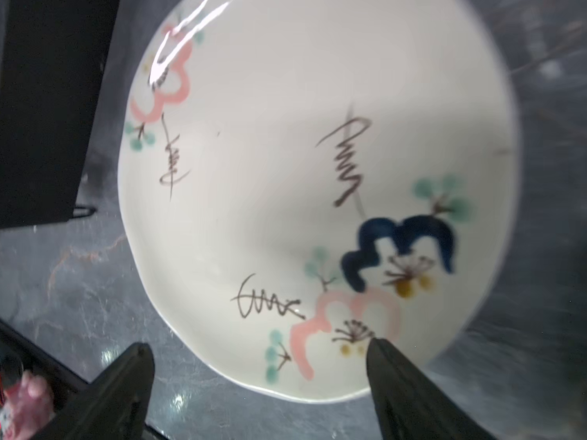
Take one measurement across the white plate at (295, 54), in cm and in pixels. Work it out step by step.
True size ≈ 19.9 cm
Edges: (118, 186), (517, 186)
Size in the image = 517 - 118 = 399 px
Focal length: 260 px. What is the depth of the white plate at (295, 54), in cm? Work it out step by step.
Distance = focal length × true size / size in the image = 260 × 19.9 / 399 = 13.0 cm
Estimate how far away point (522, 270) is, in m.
0.098
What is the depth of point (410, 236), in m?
0.106
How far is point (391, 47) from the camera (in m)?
0.106
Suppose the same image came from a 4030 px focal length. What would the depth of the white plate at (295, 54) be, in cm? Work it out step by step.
Distance = focal length × true size / size in the image = 4030 × 19.9 / 399 = 201.0 cm
